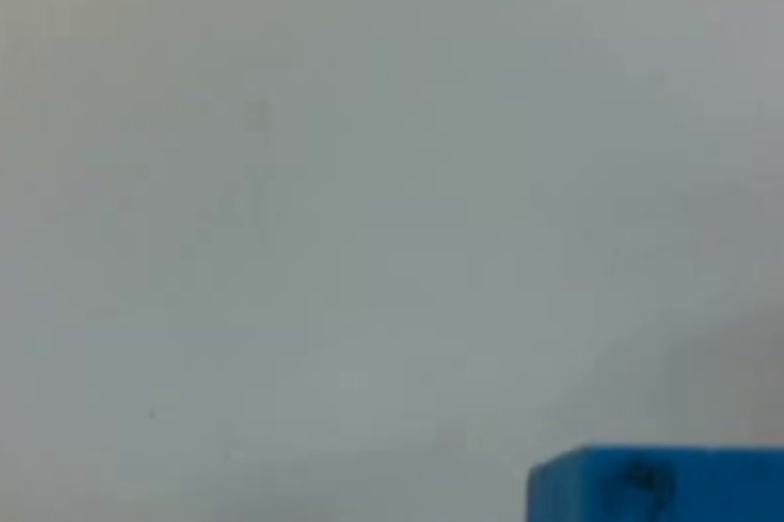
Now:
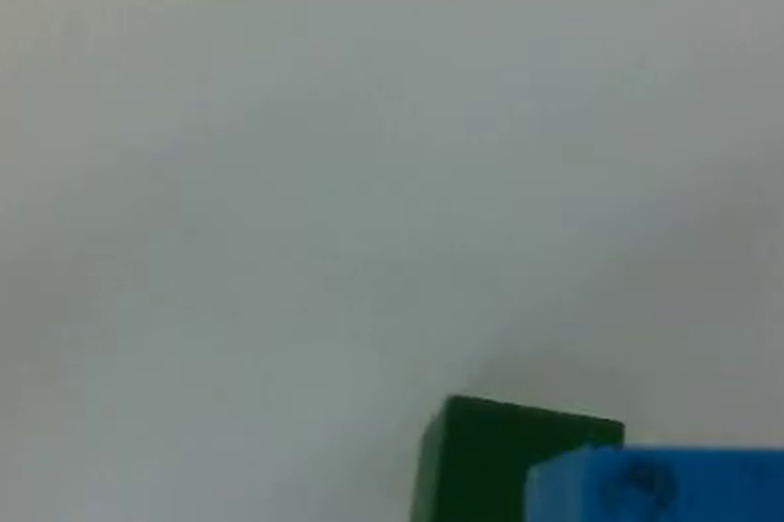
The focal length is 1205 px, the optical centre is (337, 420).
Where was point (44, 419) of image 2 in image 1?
[394, 435]
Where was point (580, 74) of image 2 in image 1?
out of view
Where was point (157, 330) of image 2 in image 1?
[589, 343]
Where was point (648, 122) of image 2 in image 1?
out of view
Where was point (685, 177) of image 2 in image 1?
out of view
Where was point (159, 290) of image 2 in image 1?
[605, 284]
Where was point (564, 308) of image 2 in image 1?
out of view
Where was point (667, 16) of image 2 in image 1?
out of view
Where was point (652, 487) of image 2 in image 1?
on the gripper
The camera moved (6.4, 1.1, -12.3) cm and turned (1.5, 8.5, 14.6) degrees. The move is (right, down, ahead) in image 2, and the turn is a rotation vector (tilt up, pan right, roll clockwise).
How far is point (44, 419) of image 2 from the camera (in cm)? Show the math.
Same point in image 1: (394, 435)
Lens distortion: small
Without the rotation = (394, 435) rotated by (-1.5, -8.5, -14.6) degrees = (223, 474)
Shift in x = 223 - 44 = 179 px
Pixels from centre = 223 - 337 = -114 px
Depth = (focal length * move right - pixels from centre * move ahead) / shift = (1205 * 6.4 - (-114) * (-12.3)) / 179 = (7712 - 1402.2) / 179 = 6309.8 / 179 = 35.3 cm
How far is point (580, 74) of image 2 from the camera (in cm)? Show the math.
Same point in image 1: out of view, so can't triangulate
Depth by eye ~ 39.8 cm
